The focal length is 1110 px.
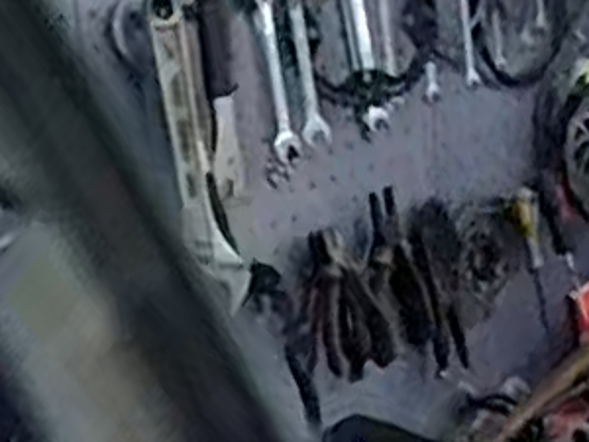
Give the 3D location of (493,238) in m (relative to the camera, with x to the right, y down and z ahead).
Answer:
(0.242, 0.022, 1.348)

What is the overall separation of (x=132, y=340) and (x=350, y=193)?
0.952ft

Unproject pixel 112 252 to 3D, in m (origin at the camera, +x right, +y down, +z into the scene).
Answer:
(-0.172, 0.030, 1.047)

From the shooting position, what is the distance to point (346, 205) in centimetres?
119.3

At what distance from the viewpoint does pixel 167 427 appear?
42.25 inches

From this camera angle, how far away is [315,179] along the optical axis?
1.15m

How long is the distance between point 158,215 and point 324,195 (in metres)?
0.21

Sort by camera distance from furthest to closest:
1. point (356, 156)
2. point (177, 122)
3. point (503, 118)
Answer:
point (503, 118) → point (356, 156) → point (177, 122)

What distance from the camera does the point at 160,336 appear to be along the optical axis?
3.467 feet

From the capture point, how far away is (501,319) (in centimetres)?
140.1

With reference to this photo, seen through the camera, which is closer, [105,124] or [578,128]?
[105,124]

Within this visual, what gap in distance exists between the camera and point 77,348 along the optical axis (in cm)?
106.9

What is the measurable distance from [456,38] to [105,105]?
0.44 meters

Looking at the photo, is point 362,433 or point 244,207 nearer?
point 244,207

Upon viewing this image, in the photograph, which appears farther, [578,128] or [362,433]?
[578,128]

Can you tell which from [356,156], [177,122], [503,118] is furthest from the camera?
[503,118]

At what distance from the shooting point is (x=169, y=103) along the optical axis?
0.98 meters

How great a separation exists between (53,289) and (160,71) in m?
0.24

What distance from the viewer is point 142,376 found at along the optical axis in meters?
1.07

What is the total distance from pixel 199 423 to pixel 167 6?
15.83 inches

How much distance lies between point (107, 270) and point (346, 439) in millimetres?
327

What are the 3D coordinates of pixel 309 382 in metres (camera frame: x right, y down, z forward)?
(0.016, 0.170, 1.165)

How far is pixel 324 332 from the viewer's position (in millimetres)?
1177
